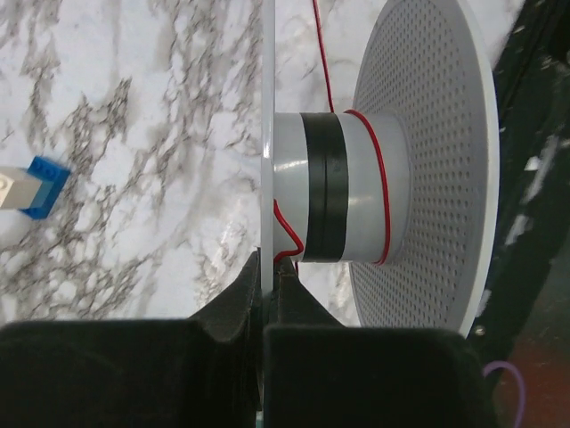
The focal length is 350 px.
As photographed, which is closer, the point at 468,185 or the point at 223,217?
the point at 468,185

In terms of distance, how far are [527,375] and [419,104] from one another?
436 mm

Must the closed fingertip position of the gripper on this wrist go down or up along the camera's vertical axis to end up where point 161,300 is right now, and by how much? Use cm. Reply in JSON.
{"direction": "down", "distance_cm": 7.8}

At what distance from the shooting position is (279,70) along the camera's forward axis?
392 millimetres

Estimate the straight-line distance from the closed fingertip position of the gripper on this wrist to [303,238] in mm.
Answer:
19

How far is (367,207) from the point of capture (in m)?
0.15

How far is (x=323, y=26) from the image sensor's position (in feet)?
1.27

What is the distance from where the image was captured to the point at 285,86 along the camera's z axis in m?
0.39

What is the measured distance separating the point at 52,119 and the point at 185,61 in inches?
6.50

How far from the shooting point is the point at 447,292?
0.395 ft

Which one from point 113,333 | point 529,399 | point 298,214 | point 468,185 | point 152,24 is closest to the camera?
point 113,333

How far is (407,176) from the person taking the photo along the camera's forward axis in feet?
0.50

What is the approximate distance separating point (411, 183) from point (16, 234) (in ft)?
1.47

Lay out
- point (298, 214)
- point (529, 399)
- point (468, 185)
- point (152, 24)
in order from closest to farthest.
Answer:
point (468, 185) → point (298, 214) → point (152, 24) → point (529, 399)

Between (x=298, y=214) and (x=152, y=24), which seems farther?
(x=152, y=24)

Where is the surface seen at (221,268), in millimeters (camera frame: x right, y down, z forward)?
(-77, 59, 408)

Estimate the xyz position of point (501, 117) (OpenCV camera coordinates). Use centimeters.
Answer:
(24.8, -11.6, 39.9)

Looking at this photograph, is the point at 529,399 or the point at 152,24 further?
the point at 529,399

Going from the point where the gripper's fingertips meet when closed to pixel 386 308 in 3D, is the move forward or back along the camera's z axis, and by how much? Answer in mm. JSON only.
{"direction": "forward", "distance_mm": 25}

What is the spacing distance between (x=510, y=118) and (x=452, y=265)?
0.37m

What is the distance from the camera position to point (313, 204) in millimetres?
153

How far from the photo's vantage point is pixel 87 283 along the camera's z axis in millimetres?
407

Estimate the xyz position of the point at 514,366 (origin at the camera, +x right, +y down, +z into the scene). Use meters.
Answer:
(0.274, 0.180, 0.417)

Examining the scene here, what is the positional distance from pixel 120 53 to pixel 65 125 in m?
0.10

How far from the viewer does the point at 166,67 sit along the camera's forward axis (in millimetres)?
390

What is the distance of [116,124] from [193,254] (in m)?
0.17

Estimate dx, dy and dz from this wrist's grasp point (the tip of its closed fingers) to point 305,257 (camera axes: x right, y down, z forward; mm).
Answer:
(15, 0, 19)
